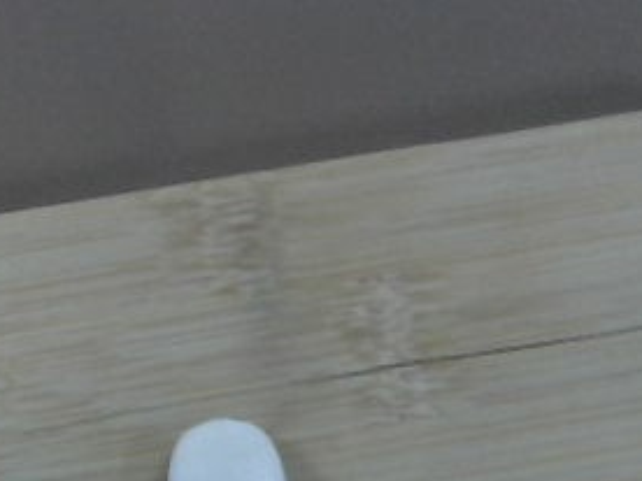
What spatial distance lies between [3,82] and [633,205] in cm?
10.6

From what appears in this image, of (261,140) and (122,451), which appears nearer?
(122,451)

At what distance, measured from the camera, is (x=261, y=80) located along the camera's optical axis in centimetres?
18.7

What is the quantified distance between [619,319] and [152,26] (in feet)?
0.298

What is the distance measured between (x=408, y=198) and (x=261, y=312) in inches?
1.16

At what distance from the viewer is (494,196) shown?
0.176m

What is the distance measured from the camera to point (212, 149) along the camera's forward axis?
0.186 meters

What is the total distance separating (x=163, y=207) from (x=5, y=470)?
47 mm

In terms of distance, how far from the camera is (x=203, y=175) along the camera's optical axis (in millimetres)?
185

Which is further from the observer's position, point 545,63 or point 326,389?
point 545,63

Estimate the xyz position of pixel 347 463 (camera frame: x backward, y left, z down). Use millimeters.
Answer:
(-168, -4, 34)

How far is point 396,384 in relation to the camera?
17.0 centimetres

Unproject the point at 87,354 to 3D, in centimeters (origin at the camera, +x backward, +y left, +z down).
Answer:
(-16.5, 3.6, 1.8)

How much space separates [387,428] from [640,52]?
8.1 cm

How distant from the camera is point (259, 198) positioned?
171 mm

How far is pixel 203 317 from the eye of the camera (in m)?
0.168

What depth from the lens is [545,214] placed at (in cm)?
17.7

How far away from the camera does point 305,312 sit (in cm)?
17.0

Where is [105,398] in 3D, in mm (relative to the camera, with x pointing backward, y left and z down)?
(-165, 33, 25)

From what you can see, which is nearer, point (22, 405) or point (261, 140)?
point (22, 405)
